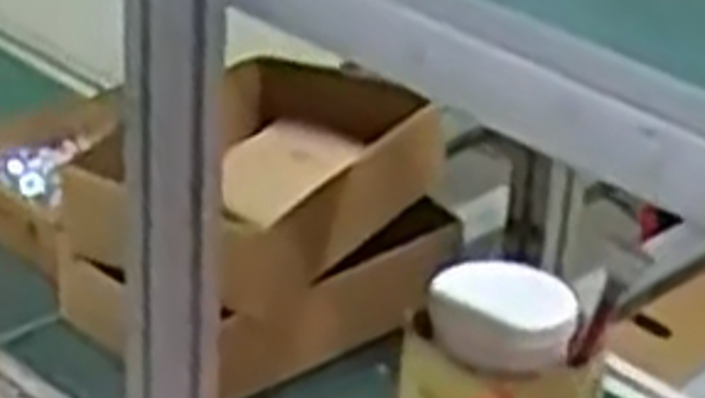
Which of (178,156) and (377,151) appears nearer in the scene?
(178,156)

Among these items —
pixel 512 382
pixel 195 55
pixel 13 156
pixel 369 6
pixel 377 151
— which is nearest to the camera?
pixel 369 6

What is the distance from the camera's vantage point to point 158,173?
0.994 meters

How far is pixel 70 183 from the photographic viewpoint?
3.879 feet

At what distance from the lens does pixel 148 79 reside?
3.220ft

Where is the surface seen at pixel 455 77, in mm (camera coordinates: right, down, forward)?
(50, -59, 805)

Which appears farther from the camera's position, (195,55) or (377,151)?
(377,151)

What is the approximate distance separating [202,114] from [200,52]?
0.151 feet

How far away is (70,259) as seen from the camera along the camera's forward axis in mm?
1246

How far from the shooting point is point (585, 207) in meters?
1.259

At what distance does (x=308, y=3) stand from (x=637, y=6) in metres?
0.345

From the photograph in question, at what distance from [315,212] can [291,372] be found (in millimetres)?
114

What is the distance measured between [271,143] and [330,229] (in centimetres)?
16.1

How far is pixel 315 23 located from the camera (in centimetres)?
86.8

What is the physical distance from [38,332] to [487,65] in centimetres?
57.9

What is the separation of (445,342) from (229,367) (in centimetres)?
15.0

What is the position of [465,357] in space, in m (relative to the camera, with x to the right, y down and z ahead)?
(0.076, 0.106, 1.115)

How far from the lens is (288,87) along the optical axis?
1.397m

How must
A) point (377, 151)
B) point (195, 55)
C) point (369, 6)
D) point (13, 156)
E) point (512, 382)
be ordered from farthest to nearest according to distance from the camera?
point (13, 156) > point (377, 151) > point (512, 382) > point (195, 55) > point (369, 6)

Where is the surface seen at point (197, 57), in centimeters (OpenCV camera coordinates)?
(-8.7, -8.0, 94.4)

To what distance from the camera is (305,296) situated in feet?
3.914

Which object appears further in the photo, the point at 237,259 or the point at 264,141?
the point at 264,141

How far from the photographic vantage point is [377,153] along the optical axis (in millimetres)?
1244
